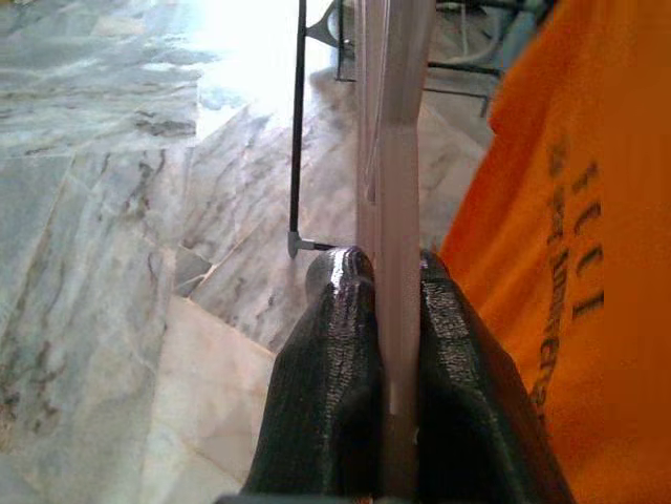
So is the spot at (190, 158) further from the camera than 2000 millimetres, would you say? Return a boolean.
False
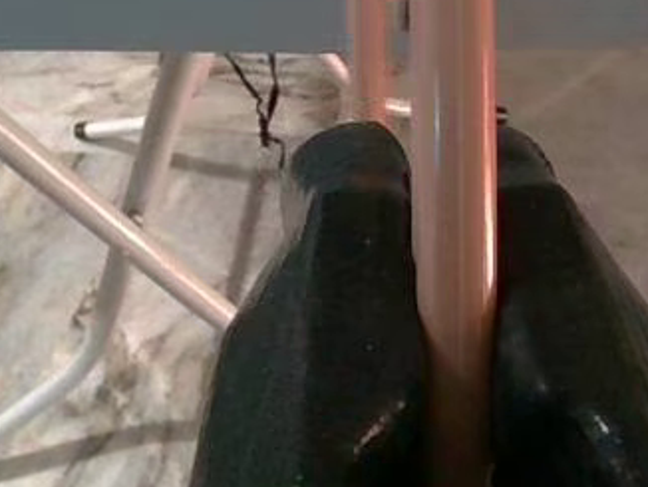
So is the spot at (344, 140) further from the camera than 50 millimetres, would you say? Return a boolean.
True
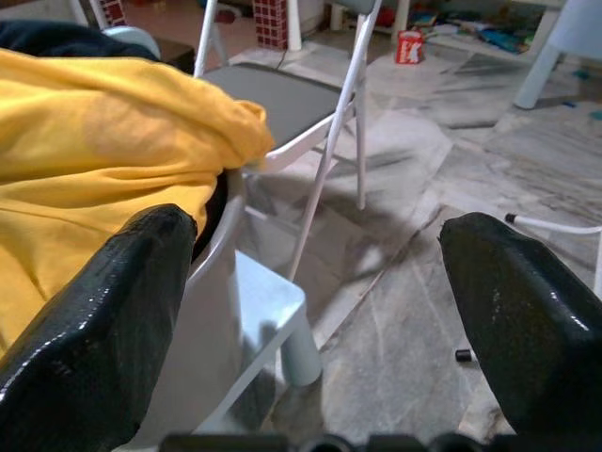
So is the spot at (349, 238) further from the camera than 2000 millimetres, would you say? Return a boolean.
False
